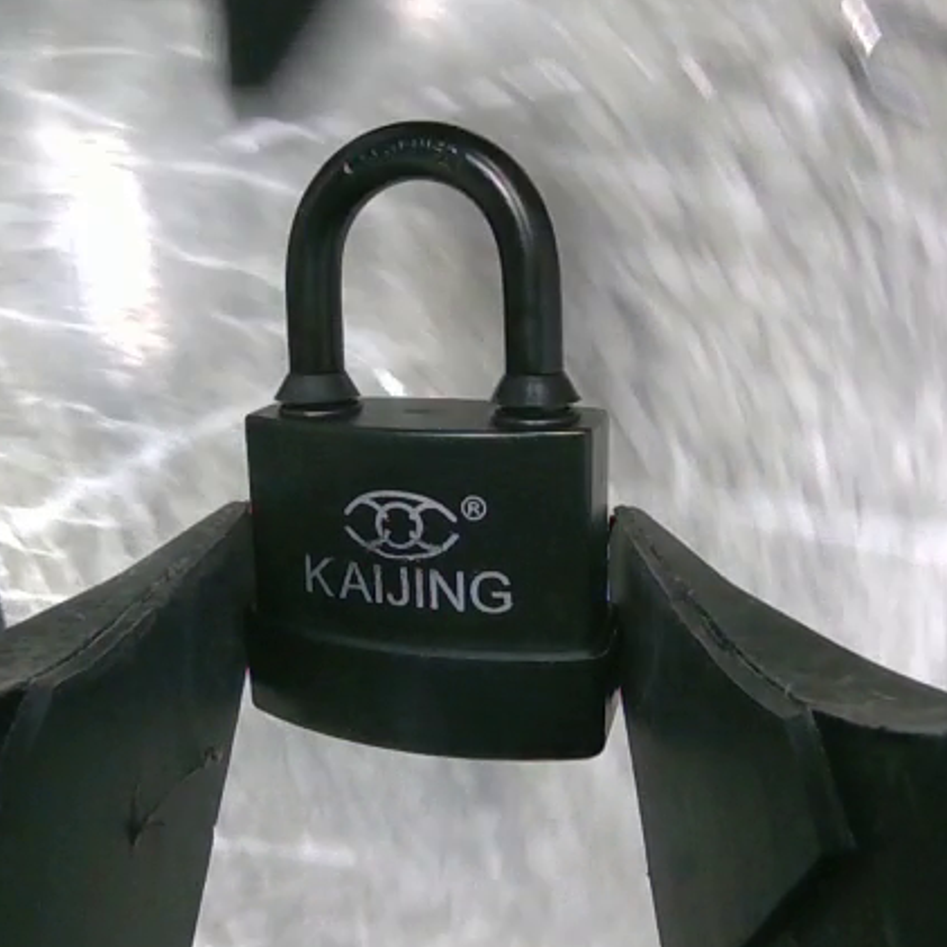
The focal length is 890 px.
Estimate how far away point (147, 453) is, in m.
0.274
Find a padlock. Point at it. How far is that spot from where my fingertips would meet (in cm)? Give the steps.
Where the fingertips would meet: pixel (432, 528), depth ≈ 14.9 cm
Padlock: pixel (430, 615), depth ≈ 12.3 cm
Ahead = object depth - fingertip depth = 12.3 - 14.9 = -2.6 cm
Right of the fingertips ≈ 0.1 cm
Down from the fingertips ≈ 0.9 cm
Distance = √(ahead² + right² + down²) = √((-2.6)² + 0.1² + 0.9²) = 2.8 cm
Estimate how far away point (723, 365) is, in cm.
29.1
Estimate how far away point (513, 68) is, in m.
0.284
